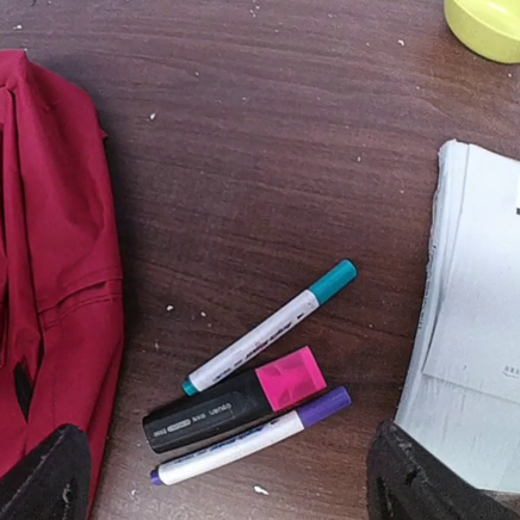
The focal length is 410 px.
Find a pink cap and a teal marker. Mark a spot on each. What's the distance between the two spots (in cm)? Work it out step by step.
Pink cap: pixel (291, 379), depth ≈ 20.6 cm
Teal marker: pixel (270, 327), depth ≈ 22.4 cm
Difference in the image plane ≈ 2.8 cm
Depth difference = 22.4 − 20.6 = 1.8 cm
Total distance = √(difference in the image plane² + depth difference²) = √(2.8² + 1.8²) = 3.3 cm
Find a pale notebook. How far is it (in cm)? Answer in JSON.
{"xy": [506, 330], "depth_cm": 19.1}
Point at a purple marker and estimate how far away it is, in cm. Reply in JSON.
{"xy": [249, 437], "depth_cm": 20.4}
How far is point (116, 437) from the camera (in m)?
0.22
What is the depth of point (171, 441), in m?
0.21
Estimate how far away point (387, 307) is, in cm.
22.8
